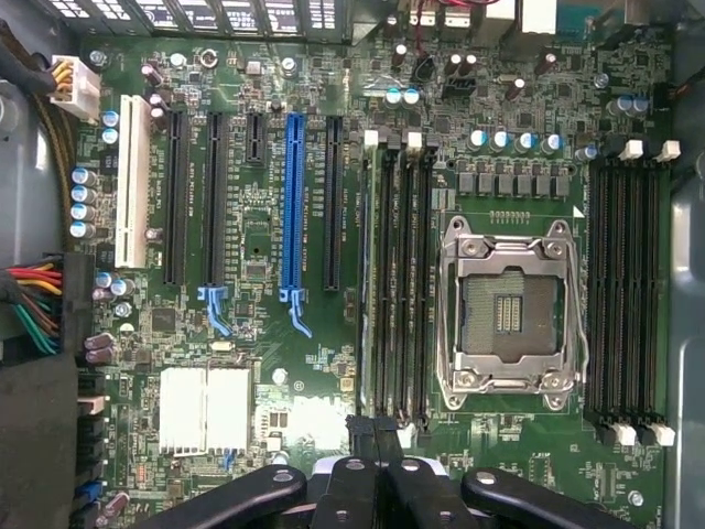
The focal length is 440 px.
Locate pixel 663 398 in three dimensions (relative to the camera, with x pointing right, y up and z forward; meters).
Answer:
(0.173, -0.071, 0.237)

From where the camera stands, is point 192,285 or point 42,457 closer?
point 42,457

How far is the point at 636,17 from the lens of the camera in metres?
0.215

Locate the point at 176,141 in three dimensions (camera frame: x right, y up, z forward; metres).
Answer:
(-0.090, 0.066, 0.221)

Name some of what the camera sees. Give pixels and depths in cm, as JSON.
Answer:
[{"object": "ram", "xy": [366, 298], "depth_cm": 23.0}, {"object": "CPU socket", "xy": [509, 313], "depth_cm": 23.2}]

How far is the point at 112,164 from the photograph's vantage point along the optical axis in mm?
224

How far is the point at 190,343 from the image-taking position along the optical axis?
228mm

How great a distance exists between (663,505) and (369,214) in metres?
0.229

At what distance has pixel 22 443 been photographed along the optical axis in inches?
6.63

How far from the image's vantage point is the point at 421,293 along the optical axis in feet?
0.759

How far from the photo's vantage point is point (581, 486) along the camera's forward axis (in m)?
0.235

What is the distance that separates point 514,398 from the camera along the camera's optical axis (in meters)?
0.234

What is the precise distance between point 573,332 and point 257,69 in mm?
220

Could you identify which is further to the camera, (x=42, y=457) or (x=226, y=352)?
(x=226, y=352)

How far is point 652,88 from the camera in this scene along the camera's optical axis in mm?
240

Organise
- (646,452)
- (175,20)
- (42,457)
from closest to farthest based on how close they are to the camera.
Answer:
1. (42,457)
2. (175,20)
3. (646,452)

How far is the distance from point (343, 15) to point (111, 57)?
125 mm

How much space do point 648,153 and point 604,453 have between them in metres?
0.162
